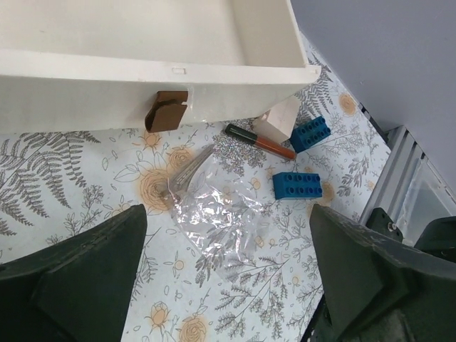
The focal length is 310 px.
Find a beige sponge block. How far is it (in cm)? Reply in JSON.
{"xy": [278, 121], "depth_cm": 38.1}
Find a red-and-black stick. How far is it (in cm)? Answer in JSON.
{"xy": [259, 140], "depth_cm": 38.4}
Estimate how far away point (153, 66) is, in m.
0.174
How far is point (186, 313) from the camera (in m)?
0.292
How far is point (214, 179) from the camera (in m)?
0.347
